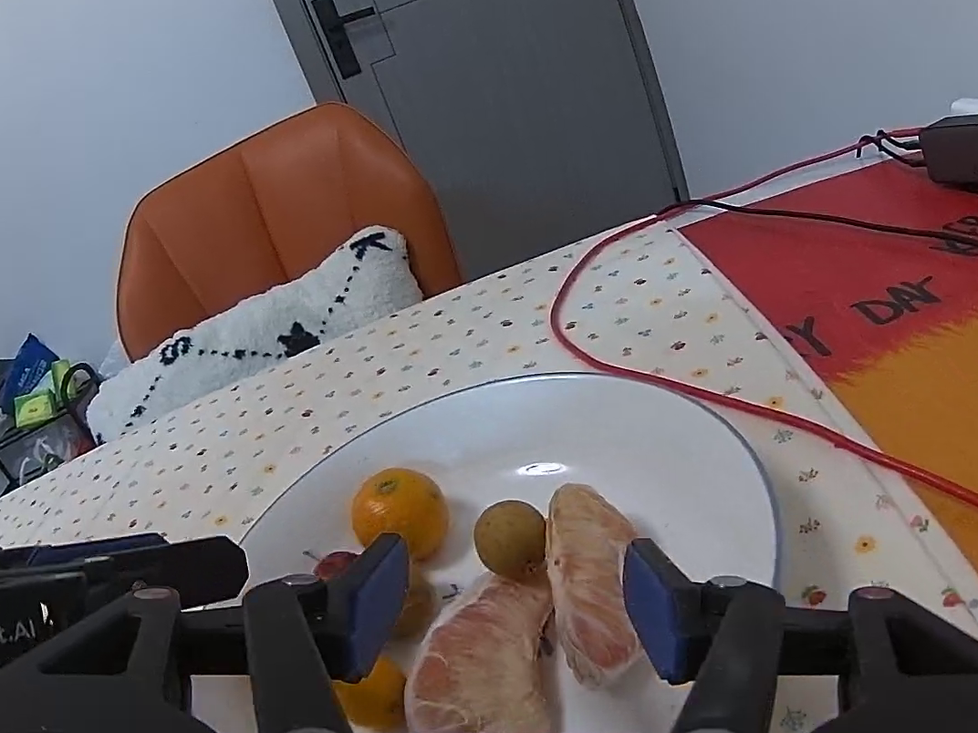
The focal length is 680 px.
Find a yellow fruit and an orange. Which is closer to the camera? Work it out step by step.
Yellow fruit: pixel (511, 528), depth ≈ 21.2 cm
Orange: pixel (404, 503), depth ≈ 25.3 cm
Depths: 21.2 < 25.3
Closer to the camera: yellow fruit
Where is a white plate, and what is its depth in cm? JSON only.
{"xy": [653, 449], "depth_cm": 24.4}
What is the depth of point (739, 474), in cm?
20.4
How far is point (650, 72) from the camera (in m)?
1.703
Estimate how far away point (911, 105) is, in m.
0.758
